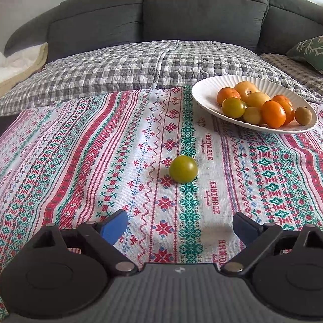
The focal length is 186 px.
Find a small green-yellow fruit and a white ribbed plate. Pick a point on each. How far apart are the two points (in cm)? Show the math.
Small green-yellow fruit: pixel (183, 169), depth ≈ 18.1 cm
White ribbed plate: pixel (210, 91), depth ≈ 29.9 cm
Gap across the image ≈ 14.4 cm
Depth gap = 29.9 - 18.1 = 11.8 cm
Total distance = √(gap across the image² + depth gap²) = √(14.4² + 11.8²) = 18.6 cm
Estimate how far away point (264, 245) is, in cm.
7.3
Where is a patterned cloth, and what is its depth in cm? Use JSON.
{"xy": [272, 179], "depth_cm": 19.0}
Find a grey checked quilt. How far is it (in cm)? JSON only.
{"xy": [135, 67], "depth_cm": 34.7}
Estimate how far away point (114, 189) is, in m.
0.176
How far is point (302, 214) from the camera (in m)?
0.157
